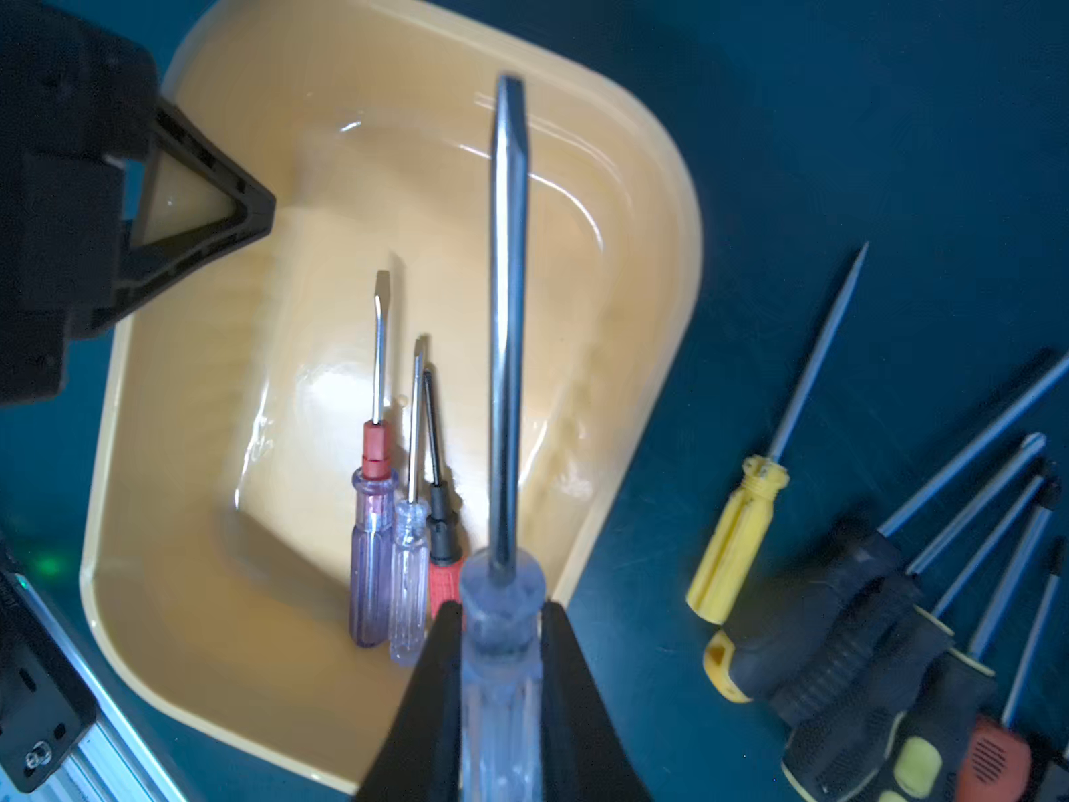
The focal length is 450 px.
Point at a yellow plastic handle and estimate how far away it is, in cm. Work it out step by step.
Pixel: (749, 508)
Opposite edges: (702, 617), (770, 460)
Size in pixels = √((770 − 702)² + (617 − 460)²) = 171 px
True size ≈ 6.9 cm
Distance = focal length × true size ÷ size in pixels = 450 × 6.9 ÷ 171 = 18.2 cm
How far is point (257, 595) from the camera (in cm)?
21.7
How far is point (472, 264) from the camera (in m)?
0.203
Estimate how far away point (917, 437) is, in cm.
18.6
